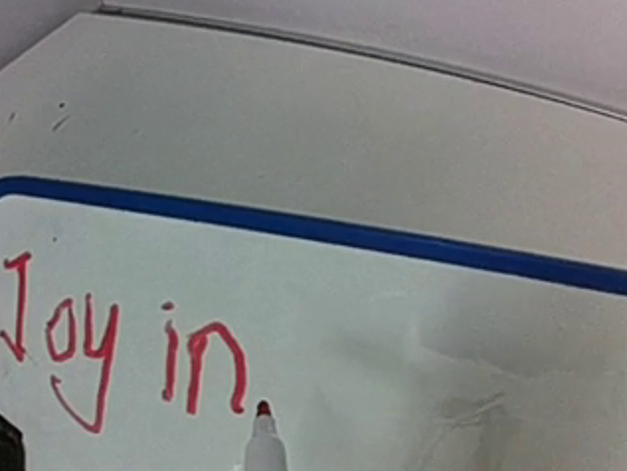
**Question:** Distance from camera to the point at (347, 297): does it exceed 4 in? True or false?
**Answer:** true

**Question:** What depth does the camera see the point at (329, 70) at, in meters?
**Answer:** 0.605 m

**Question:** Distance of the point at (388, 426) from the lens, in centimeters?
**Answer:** 17.5 cm

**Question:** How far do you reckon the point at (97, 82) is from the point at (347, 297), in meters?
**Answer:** 0.539 m

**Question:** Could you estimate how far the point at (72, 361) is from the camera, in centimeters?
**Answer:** 19.9 cm

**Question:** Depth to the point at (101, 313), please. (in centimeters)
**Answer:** 19.2 cm

